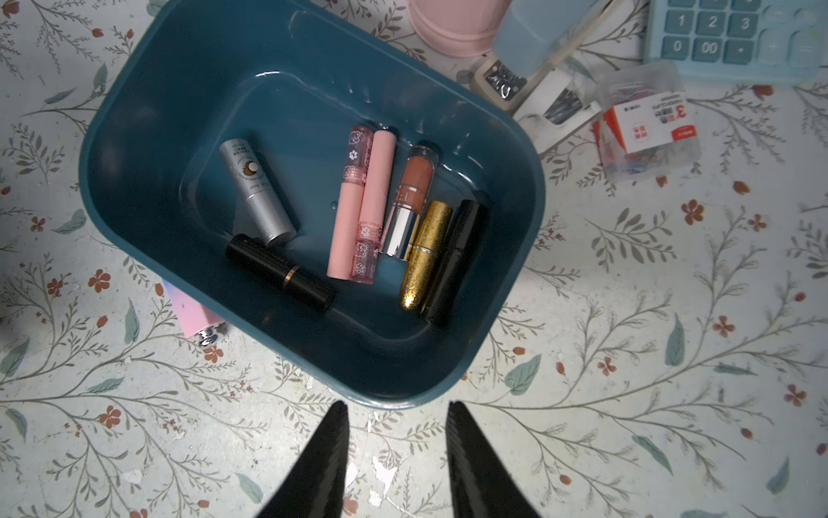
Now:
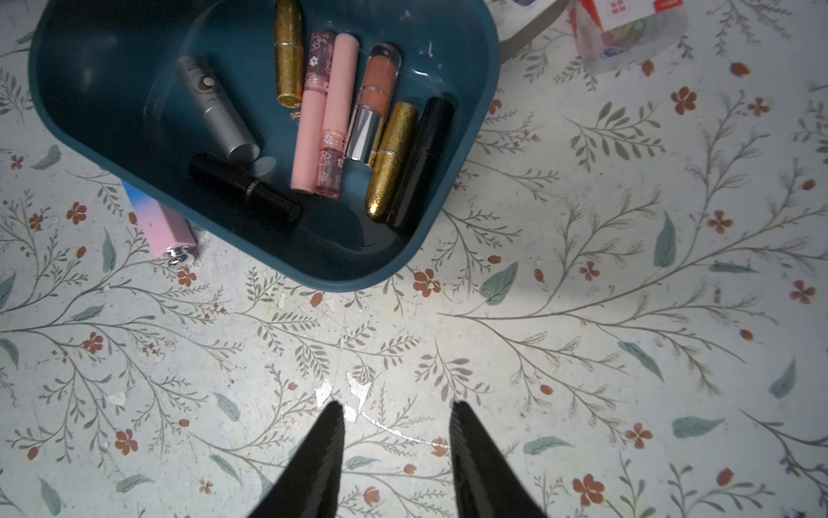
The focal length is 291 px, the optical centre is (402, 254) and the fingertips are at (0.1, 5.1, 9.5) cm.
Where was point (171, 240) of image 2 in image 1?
[203, 322]
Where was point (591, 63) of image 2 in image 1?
[611, 171]
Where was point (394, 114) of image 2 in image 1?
[430, 213]
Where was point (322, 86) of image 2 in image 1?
[360, 178]
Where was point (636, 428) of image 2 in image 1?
out of view
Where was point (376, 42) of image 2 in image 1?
[415, 140]
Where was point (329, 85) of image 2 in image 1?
[367, 177]
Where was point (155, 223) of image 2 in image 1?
[186, 304]
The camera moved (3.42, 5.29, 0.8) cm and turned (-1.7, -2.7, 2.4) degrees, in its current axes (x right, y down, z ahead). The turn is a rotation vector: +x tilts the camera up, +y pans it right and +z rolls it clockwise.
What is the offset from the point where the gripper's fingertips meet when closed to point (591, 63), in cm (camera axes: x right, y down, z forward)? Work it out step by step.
In image 1: (611, 171)
Lens distortion: small
Without the rotation = (611, 171) rotated by (1.7, 2.7, -2.4) degrees = (631, 149)
Shift in y = 149 - 63 = 86 px
Pixels from centre = 149 - 254 = -105 px
Depth = (focal length · move down - pixels from centre · move ahead) / shift = (291 · 5.29 - (-105) · 0.8) / 86 = (1539.39 - (-84)) / 86 = 1623.39 / 86 = 18.9 cm
Right of the camera ≈ 12.4 cm
Down from the camera ≈ -11.6 cm
From the fingertips = (right, down, depth) - fingertips = (12.4, -11.6, 18.9) - (0.1, 5.1, 9.5) = (12.3, -16.7, 9.4) cm
Between the fingers? no
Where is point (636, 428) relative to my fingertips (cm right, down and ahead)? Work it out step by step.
In image 1: out of view, so can't triangulate
Depth ≈ 19.2 cm
Right of the camera ≈ 15.5 cm
Down from the camera ≈ 10.8 cm
From the fingertips = (right, down, depth) - fingertips = (15.5, 10.8, 19.2) - (0.1, 5.1, 9.5) = (15.4, 5.7, 9.7) cm
Between the fingers? no
